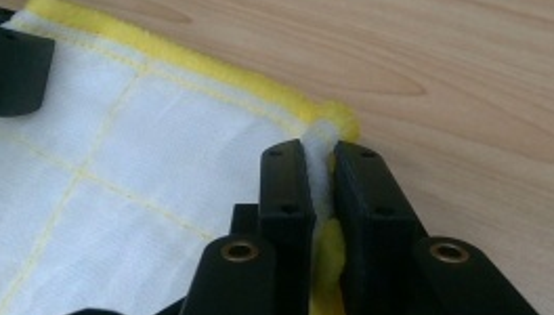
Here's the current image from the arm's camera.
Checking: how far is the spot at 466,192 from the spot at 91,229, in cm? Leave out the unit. 11
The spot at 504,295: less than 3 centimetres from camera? No
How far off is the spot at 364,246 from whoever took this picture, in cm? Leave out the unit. 7
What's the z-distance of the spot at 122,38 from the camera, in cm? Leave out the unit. 12
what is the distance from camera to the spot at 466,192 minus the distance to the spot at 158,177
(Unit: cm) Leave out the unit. 4
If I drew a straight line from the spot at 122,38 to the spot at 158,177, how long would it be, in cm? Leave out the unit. 4
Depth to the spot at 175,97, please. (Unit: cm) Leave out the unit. 11
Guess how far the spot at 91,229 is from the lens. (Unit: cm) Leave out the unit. 10
